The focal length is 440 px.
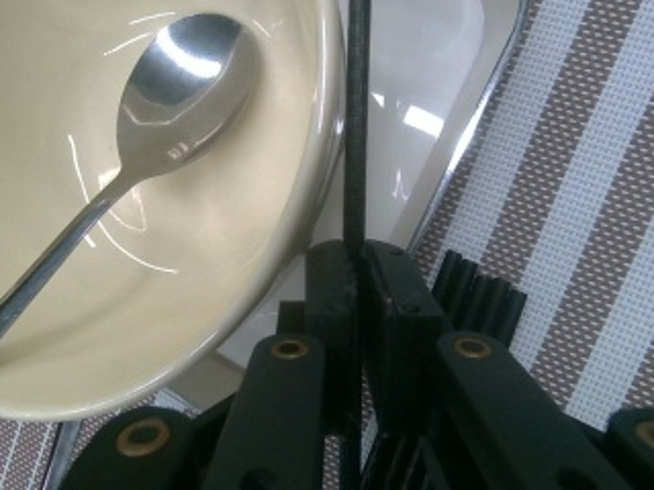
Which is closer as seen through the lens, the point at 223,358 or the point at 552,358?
the point at 552,358

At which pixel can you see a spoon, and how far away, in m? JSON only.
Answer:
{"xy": [176, 70], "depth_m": 0.118}

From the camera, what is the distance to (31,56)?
0.121m

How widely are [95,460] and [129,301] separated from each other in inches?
3.07

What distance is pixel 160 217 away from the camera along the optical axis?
137 millimetres

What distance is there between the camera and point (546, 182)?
121 mm

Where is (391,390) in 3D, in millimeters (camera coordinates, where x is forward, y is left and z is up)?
(75, -11, -25)

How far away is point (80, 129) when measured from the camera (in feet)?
0.446

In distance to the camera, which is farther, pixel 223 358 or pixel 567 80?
pixel 223 358

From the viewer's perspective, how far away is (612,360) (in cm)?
11.7

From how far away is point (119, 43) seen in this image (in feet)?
0.424

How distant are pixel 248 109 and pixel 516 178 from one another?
0.077 metres

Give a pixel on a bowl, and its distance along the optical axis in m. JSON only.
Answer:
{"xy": [3, 254], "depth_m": 0.115}

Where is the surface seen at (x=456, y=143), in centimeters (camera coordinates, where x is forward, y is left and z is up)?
(12.5, -3.6, 2.8)

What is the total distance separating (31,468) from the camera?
6.41 inches

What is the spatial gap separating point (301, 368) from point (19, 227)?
0.337 ft

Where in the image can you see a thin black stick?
(356,113)

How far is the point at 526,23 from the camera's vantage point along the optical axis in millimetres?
123
